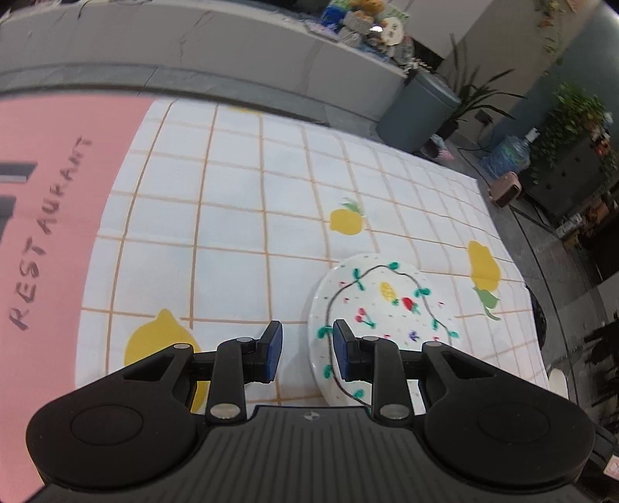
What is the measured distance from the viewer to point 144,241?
6.57 inches

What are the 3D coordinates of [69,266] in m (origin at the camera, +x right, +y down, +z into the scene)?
(-0.151, 0.005, 0.134)

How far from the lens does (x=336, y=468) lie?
4.3 cm

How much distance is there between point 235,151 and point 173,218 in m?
0.095

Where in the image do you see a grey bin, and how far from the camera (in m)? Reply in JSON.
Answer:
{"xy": [418, 108], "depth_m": 1.115}

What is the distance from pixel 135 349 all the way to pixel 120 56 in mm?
1353

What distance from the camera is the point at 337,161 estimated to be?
0.300 meters

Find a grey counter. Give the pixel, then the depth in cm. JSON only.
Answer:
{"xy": [194, 50], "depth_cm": 90.8}

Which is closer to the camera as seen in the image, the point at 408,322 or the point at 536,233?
the point at 408,322

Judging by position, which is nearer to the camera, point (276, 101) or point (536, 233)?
point (276, 101)

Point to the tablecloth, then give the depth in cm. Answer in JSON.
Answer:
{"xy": [240, 217], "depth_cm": 20.9}

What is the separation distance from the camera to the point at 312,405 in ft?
0.528

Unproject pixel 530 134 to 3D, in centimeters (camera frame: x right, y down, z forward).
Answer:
(171.0, -96.7, 160.3)

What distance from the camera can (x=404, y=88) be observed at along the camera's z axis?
1161 mm

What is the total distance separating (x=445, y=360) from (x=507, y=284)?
1.159 ft

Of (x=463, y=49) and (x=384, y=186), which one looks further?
(x=463, y=49)

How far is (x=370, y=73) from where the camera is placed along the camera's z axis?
1131 millimetres

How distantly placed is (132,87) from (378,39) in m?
1.130

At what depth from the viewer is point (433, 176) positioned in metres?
0.396

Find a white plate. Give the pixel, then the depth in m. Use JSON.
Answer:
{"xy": [391, 310], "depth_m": 0.219}

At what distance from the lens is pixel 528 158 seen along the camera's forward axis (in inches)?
65.09
